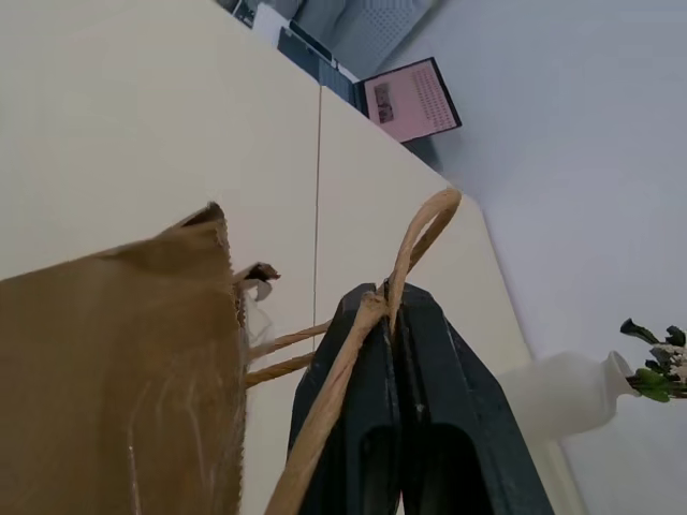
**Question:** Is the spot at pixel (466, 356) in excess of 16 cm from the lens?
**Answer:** No.

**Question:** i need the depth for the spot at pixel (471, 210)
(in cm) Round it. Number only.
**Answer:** 80

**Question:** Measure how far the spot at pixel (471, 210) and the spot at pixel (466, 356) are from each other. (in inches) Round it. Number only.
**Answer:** 31

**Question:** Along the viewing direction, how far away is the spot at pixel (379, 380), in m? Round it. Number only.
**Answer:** 0.06

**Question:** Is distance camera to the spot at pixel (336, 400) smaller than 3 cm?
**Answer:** No.

